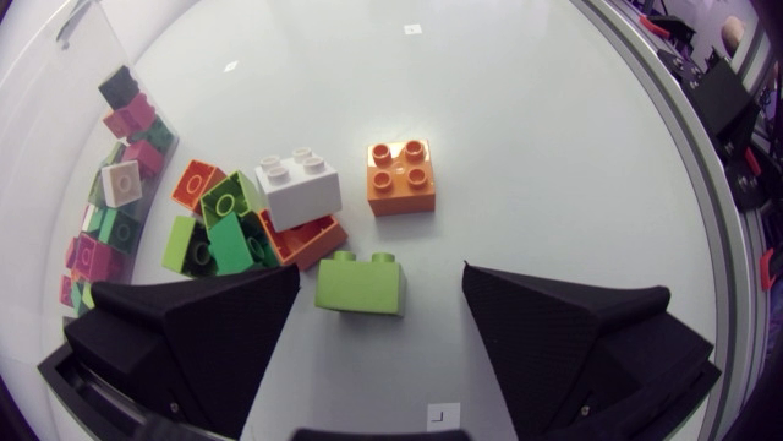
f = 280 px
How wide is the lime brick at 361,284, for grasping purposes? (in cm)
2.0 centimetres
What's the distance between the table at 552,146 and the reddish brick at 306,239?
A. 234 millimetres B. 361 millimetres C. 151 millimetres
C
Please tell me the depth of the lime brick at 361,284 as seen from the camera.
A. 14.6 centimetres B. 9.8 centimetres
B
